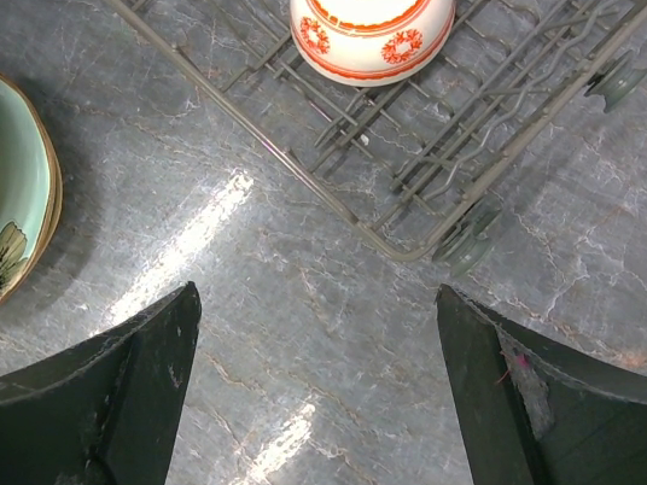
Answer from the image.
The spot at column 509, row 190 is how far from the camera?
It's roughly 32cm from the lens.
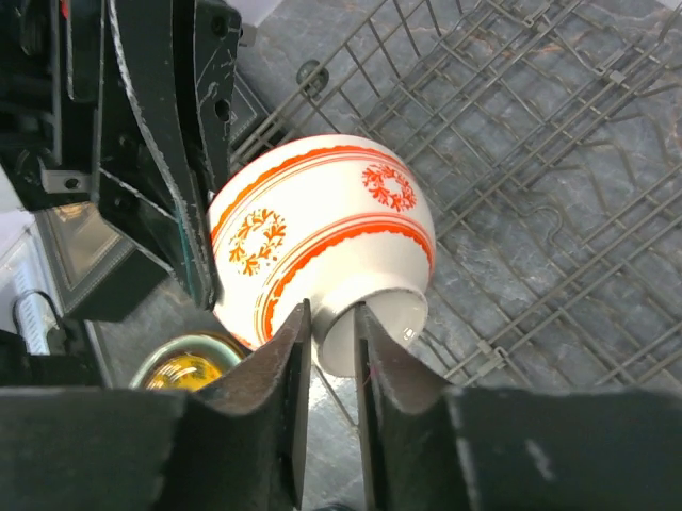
The spot at column 240, row 281 is how far from the camera?
It's roughly 16cm from the lens.
